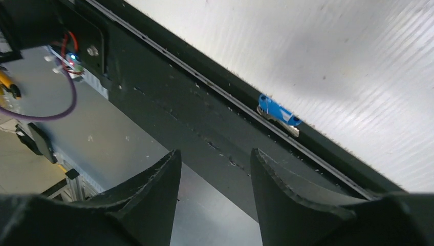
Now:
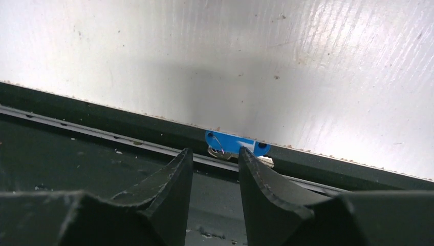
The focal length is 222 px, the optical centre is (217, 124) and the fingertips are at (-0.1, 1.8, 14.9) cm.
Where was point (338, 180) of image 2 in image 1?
[333, 159]
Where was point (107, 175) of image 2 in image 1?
[183, 98]
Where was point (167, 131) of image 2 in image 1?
[234, 84]
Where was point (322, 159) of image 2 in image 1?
[330, 142]
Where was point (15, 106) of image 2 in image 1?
[137, 27]
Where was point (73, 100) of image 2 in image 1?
[179, 38]
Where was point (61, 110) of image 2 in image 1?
[166, 42]
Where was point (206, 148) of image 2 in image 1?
[256, 106]
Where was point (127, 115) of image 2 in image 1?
[211, 62]
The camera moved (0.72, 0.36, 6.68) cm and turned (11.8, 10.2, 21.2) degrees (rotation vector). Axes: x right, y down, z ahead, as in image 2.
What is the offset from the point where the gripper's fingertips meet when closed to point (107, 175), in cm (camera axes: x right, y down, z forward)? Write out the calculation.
Match in image 1: (183, 98)
Lens distortion: small
With the camera's turn undone = (183, 98) rotated by (-11.8, -10.2, -21.2) degrees = (143, 165)
Disparity in x = 143 - 107 = 36 px
Pixels from centre = 143 - 217 = -74 px
Depth = (focal length · move right - pixels from centre · move ahead) / disparity = (222 · 0.72 - (-74) · 6.68) / 36 = (159.84 - (-494.32)) / 36 = 654.16 / 36 = 18.2 cm
Right of the camera = (x - centre x) · depth / focal length = (107 - 217) · 18.2 / 222 = -9.0 cm
Down from the camera = (y - centre y) · depth / focal length = (175 - 124) · 18.2 / 222 = 4.2 cm
From the fingertips = (right, down, depth) - fingertips = (-9.0, 4.2, 18.2) - (-0.1, 1.8, 14.9) = (-8.9, 2.4, 3.3) cm
Is that point where the fingertips would close? no
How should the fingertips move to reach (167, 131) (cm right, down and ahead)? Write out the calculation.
Match in image 1: (234, 84)
Lens distortion: small
With the camera's turn undone = (234, 84) rotated by (-11.8, -10.2, -21.2) degrees = (188, 133)
Disparity in x = 188 - 167 = 21 px
Pixels from centre = 188 - 217 = -29 px
Depth = (focal length · move right - pixels from centre · move ahead) / disparity = (222 · 0.72 - (-29) · 6.68) / 21 = (159.84 - (-193.72)) / 21 = 353.56 / 21 = 16.8 cm
Right of the camera = (x - centre x) · depth / focal length = (167 - 217) · 16.8 / 222 = -3.8 cm
Down from the camera = (y - centre y) · depth / focal length = (131 - 124) · 16.8 / 222 = 0.5 cm
From the fingertips = (right, down, depth) - fingertips = (-3.8, 0.5, 16.8) - (-0.1, 1.8, 14.9) = (-3.7, -1.3, 1.9) cm
Is that point where the fingertips would close? no
